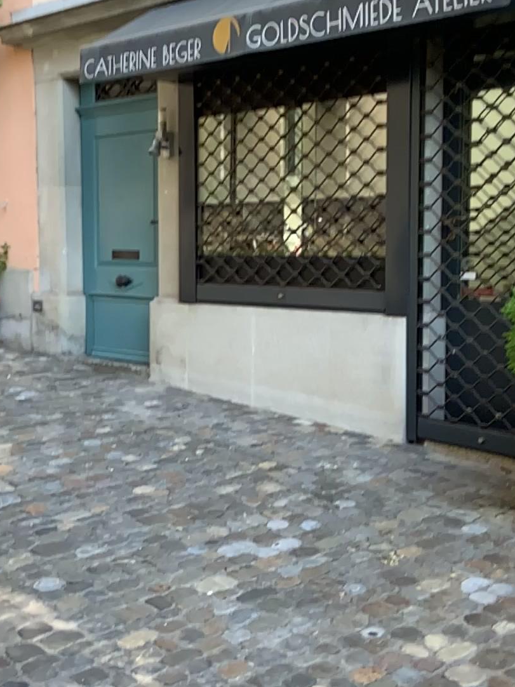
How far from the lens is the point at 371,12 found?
445 centimetres

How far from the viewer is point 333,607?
10.6 feet

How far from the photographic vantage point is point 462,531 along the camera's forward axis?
397cm

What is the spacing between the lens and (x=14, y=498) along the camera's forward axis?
13.7ft

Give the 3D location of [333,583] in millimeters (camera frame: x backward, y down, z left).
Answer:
(-3426, 799, -251)

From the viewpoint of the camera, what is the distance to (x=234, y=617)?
3.13m

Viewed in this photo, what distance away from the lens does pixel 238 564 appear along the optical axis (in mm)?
3552

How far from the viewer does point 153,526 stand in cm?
390

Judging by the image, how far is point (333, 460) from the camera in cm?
496

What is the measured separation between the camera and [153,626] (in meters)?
3.03
